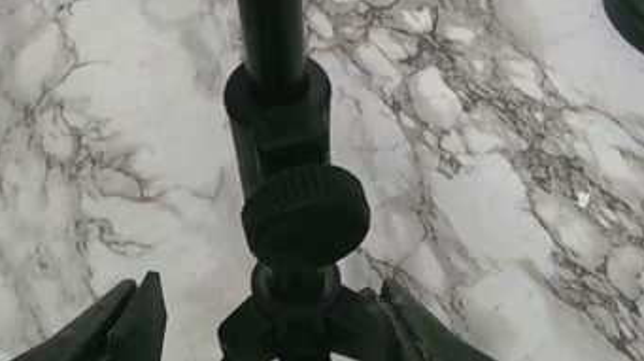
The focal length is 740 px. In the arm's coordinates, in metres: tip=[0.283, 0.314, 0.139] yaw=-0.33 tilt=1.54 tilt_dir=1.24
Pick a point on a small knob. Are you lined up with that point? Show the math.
Small knob: pixel (306, 220)
Going straight down, the gripper lands at: (263, 299)
Offset right in the picture ≈ 0.007 m
Offset up in the picture ≈ -0.003 m
Picture right, in the arm's axes = (cos(yaw), sin(yaw)) = (cos(-0.33), sin(-0.33)) = (0.946, -0.324)
Picture up, in the arm's axes = (-sin(yaw), cos(yaw)) = (0.324, 0.946)
Move = offset right × picture right + offset up × picture up = 0.007 × (0.946, -0.324) + (-0.003) × (0.324, 0.946) = (0.006, -0.005) m
Target = tip + move = (0.283, 0.314) + (0.006, -0.005) = (0.289, 0.309) m
Length of the move = √(0.006² + (-0.005)²) = 0.008 m
Lined up (within 0.02 m)? 0.008 < 0.02, so yes
